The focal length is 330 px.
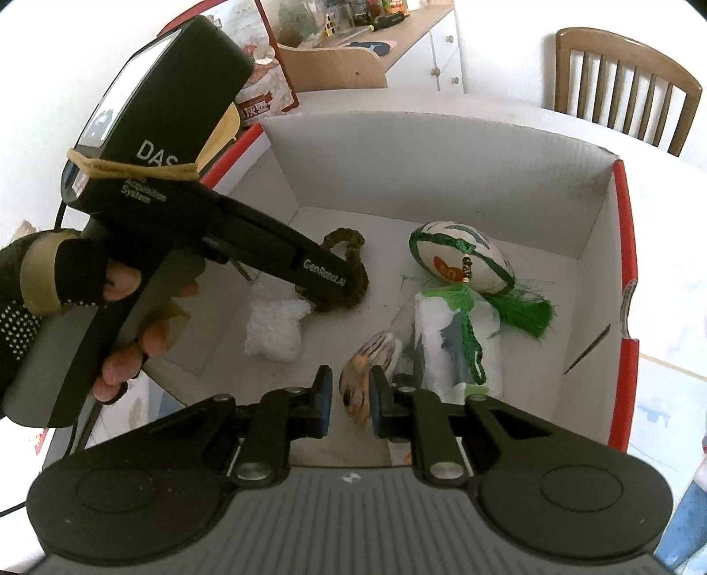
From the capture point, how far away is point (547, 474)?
1.90 inches

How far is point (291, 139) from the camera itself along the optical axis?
0.834 feet

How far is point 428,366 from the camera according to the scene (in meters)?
0.170

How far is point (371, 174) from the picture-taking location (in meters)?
0.255

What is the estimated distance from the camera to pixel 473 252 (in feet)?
0.596

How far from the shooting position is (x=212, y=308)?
10.04 inches

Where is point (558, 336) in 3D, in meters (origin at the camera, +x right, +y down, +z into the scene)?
(0.148, 0.030, 0.200)

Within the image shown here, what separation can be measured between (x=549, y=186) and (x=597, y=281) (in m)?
0.070

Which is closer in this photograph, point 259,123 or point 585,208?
point 585,208

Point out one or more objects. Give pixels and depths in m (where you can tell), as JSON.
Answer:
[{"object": "white wad", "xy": [276, 327], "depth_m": 0.251}, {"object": "brown scrunchie", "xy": [360, 284]}]

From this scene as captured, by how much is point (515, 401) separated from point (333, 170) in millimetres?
229

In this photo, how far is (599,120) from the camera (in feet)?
2.143

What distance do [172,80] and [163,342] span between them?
0.379 ft

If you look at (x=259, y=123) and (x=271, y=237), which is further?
(x=259, y=123)

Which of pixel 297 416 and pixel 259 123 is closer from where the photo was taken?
pixel 297 416

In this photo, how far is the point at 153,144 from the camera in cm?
8.3

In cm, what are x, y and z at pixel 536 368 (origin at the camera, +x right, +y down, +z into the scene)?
(12.7, 5.0, 19.5)

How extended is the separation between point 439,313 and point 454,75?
2.907 ft
